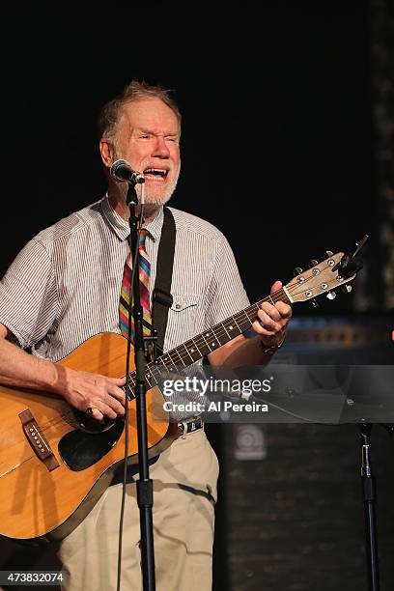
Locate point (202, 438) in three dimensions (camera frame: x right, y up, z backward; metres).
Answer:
(0.02, -0.56, -6.93)

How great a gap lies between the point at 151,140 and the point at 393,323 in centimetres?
252

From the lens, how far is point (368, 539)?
245 inches

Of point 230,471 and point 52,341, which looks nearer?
point 52,341

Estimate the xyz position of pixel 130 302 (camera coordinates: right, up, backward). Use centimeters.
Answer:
(-22, -2, -588)

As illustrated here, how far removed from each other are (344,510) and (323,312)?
42.5 inches

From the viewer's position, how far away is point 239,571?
884 cm

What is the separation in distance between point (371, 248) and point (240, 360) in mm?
4153

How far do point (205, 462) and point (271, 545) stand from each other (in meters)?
2.12

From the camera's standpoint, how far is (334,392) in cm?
633

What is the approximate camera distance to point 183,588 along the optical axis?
21.7 feet

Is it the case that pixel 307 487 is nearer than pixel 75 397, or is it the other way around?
pixel 75 397

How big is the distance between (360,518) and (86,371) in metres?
2.75

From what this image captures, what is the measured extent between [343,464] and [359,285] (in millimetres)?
2082

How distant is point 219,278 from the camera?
24.0 feet

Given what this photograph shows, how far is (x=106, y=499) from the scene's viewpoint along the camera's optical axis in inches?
256

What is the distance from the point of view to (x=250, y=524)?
8.91 metres

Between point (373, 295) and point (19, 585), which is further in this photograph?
point (373, 295)

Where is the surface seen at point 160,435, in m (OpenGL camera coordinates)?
(-0.13, -0.51, -6.37)

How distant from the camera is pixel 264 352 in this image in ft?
22.0

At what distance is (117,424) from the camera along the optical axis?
6.49 meters

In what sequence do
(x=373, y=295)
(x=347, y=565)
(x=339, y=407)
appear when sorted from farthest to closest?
(x=373, y=295) → (x=347, y=565) → (x=339, y=407)

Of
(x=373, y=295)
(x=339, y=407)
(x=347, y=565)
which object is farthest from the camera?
(x=373, y=295)
